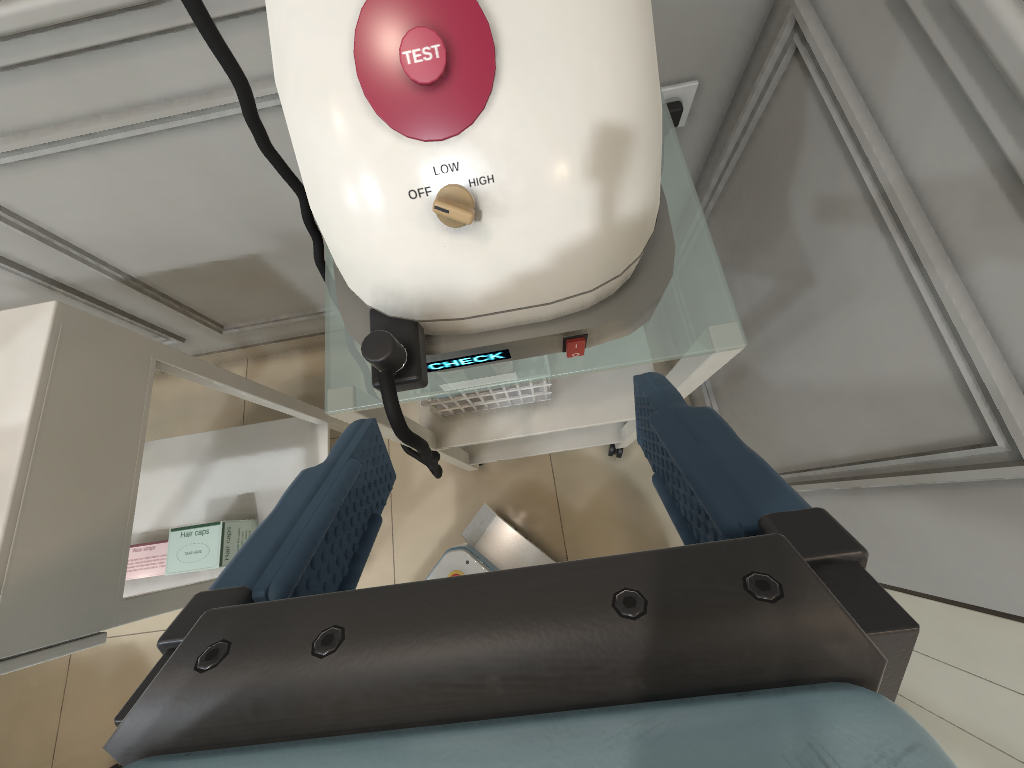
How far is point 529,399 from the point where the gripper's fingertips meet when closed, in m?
0.609

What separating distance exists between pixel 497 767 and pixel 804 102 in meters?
0.795

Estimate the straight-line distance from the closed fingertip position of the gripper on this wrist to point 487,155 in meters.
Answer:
0.214

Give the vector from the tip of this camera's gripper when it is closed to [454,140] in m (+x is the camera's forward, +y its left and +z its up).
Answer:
(0.120, 0.037, 0.182)

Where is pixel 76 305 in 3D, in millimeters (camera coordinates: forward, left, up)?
(1037, 1122, 202)

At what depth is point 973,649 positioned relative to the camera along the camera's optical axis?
1.470 feet

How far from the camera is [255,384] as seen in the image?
838mm

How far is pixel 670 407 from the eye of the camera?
0.118 metres

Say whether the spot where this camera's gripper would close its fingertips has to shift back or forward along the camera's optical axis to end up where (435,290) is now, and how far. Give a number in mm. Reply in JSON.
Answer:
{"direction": "forward", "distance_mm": 176}

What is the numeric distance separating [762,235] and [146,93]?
1.000 m

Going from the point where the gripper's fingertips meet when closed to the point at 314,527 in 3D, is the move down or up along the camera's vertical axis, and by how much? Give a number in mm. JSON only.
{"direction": "down", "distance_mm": 18}

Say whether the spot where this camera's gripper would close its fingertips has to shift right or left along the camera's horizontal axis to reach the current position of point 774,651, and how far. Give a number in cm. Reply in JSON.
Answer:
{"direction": "right", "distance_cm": 3.2}

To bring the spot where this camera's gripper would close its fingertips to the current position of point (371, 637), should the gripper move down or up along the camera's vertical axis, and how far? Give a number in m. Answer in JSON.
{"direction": "down", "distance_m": 0.019}

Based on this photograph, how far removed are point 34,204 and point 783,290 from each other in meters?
1.349

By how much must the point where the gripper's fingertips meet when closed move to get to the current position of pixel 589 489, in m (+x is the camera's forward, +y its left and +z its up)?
(1.031, -0.229, -0.293)

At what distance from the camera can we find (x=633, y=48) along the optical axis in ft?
0.889

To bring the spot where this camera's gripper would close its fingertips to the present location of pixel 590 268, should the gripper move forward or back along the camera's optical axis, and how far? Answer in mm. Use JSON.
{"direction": "forward", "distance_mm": 175}

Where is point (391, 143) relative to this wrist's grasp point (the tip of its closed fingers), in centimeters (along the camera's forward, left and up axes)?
(12.1, 8.1, 18.1)

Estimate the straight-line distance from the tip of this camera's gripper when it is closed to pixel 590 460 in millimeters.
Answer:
1101

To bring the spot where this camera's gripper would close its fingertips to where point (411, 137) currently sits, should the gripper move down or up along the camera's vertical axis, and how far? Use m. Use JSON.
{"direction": "up", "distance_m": 0.182}
